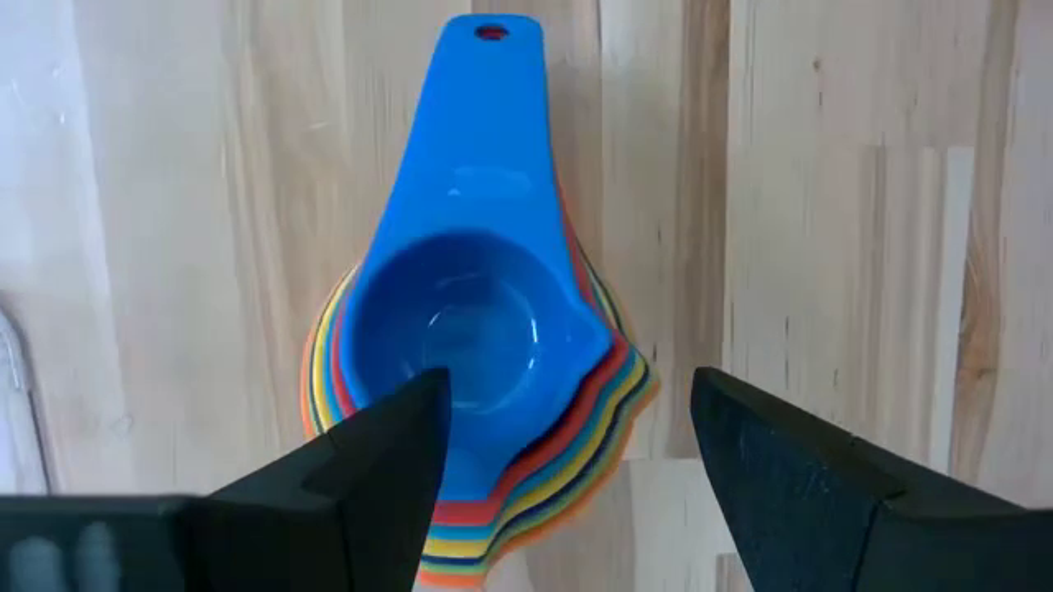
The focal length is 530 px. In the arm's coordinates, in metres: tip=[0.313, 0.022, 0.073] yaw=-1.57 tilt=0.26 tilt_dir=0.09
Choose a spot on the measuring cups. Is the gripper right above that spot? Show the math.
Measuring cups: at (461, 329)
Spot straight below the gripper: (578, 388)
Offset right in the image: about -0.026 m
Offset up in the image: about 0.011 m
Image right, in the arm's axes = (cos(yaw), sin(yaw)) = (cos(-1.57), sin(-1.57)) = (0.001, -1.000)
Image up, in the arm's axes = (-sin(yaw), cos(yaw)) = (1.000, 0.001)
Move = offset right * image right + offset up * image up = -0.026 * (0.001, -1.000) + 0.011 * (1.000, 0.001) = (0.011, 0.026) m
Target = tip + move = (0.313, 0.022) + (0.011, 0.026) = (0.324, 0.048) m
Length of the move = sqrt(0.011^2 + 0.026^2) = 0.028 m
Lined up (within 0.02 m)? 0.028 >= 0.02, so no
